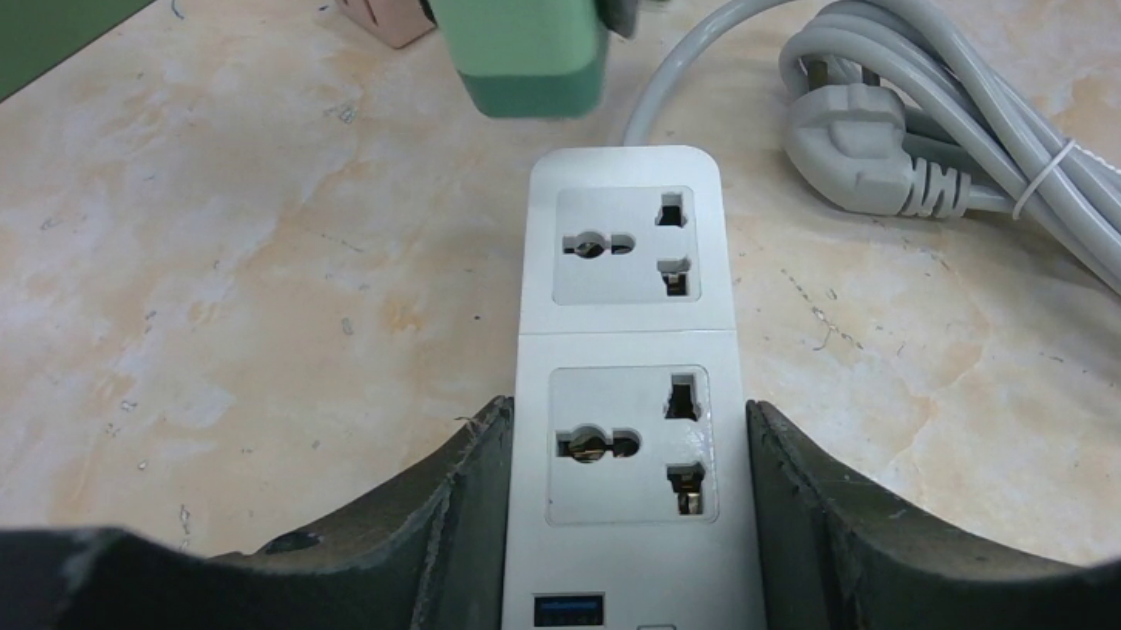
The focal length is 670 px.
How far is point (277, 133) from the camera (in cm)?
22.4
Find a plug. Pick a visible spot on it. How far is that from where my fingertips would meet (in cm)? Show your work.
Where the fingertips would meet: at (634, 417), depth ≈ 14.9 cm
Plug: at (843, 138), depth ≈ 19.3 cm
Forward = object depth − fingertip depth = 19.3 − 14.9 = 4.4 cm
Right of the fingertips ≈ 6.1 cm
Down from the fingertips ≈ -7.5 cm
Straight-line distance = √(forward² + right² + down²) = √(4.4² + 6.1² + (-7.5)²) = 10.6 cm
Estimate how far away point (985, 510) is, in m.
0.16
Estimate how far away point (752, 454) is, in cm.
13.5
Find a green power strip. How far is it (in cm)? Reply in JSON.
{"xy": [57, 2], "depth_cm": 23.5}
